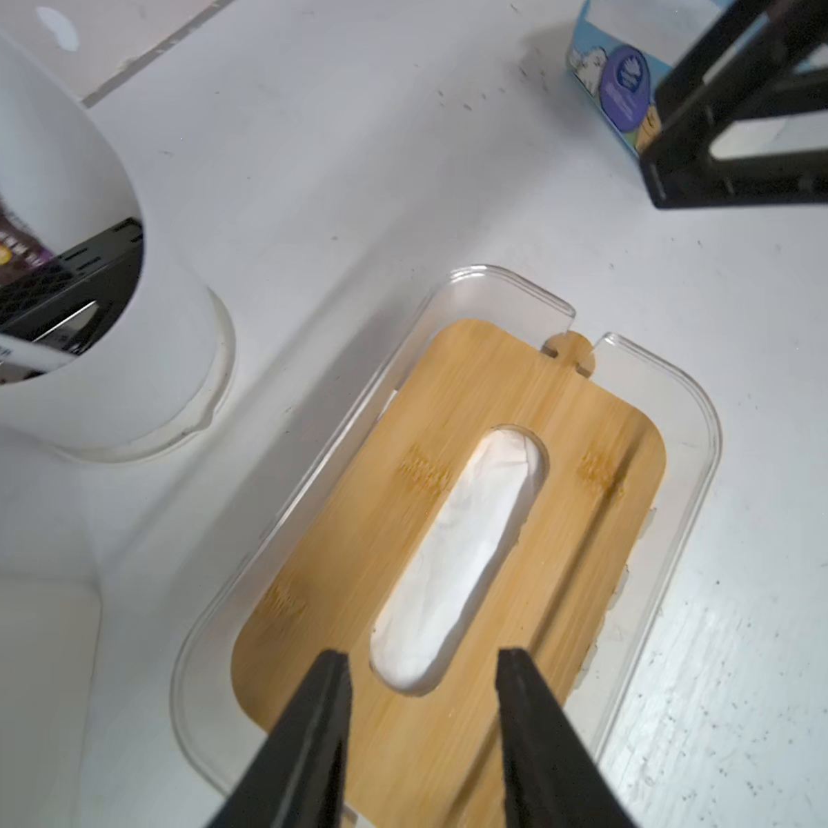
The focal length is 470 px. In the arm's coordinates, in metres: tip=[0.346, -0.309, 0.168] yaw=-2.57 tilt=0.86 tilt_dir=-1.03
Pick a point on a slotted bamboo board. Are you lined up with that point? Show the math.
Slotted bamboo board: pixel (423, 748)
Where the gripper would land, going straight down: (421, 643)
Error right in the picture ~ 0.000 m
Error up in the picture ~ -0.029 m
Picture right, in the arm's axes = (cos(yaw), sin(yaw)) = (cos(-2.57), sin(-2.57)) = (-0.841, -0.541)
Picture up, in the arm's axes = (-sin(yaw), cos(yaw)) = (0.541, -0.841)
Move = error right * picture right + error up * picture up = 0.000 * (-0.841, -0.541) + (-0.029) * (0.541, -0.841) = (-0.016, 0.024) m
New position = tip + move = (0.346, -0.309) + (-0.016, 0.024) = (0.330, -0.285) m
Distance to move = sqrt((-0.016)**2 + 0.024**2) = 0.029 m
Lined up (within 0.02 m)? 0.029 >= 0.02, so no
